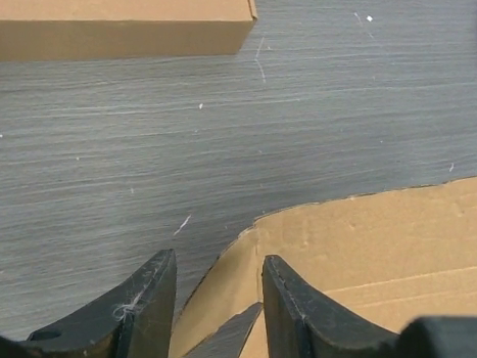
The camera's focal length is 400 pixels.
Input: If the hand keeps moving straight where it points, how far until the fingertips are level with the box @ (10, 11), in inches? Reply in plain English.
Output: Roughly 9.1in.
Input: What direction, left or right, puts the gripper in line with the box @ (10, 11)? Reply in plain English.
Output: Left, no doubt.
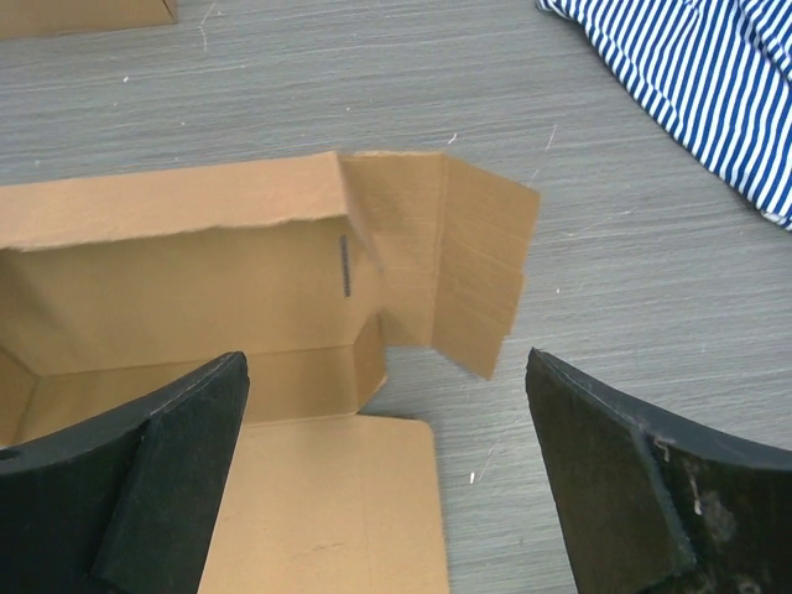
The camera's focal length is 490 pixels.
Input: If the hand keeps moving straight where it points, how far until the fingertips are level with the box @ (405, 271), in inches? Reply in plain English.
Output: Roughly 5.6in.
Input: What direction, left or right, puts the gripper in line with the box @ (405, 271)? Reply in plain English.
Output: Right, no doubt.
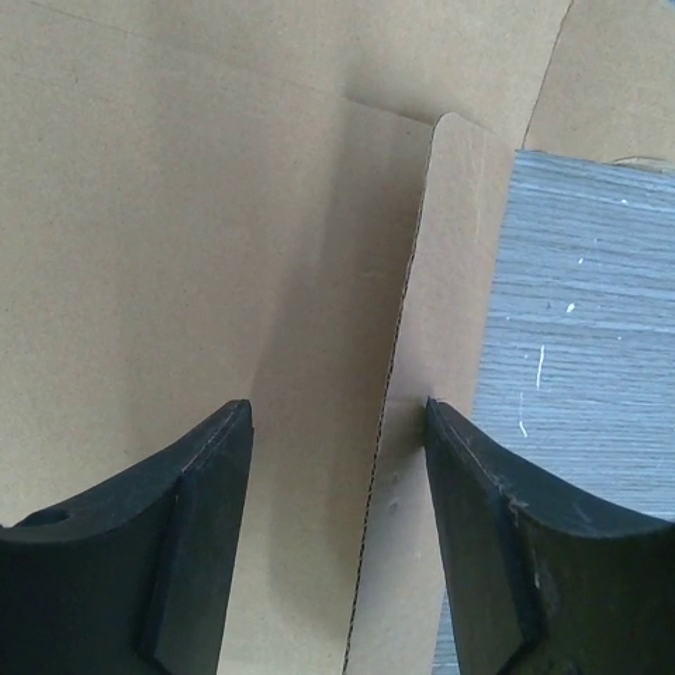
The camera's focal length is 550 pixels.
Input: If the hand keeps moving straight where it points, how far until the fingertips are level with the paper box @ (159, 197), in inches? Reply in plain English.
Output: Roughly 2.3in.
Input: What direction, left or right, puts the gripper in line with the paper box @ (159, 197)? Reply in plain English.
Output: Left, no doubt.
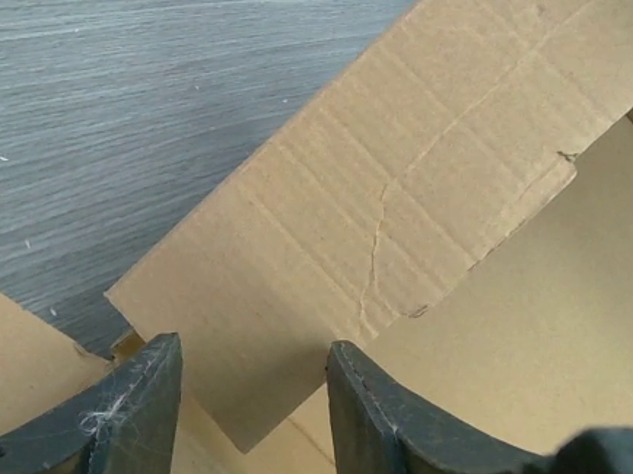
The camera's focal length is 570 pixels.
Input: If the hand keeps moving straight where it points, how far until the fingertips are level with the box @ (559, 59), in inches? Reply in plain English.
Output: Roughly 2.0in.
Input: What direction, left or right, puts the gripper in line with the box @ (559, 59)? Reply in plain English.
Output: Right, no doubt.
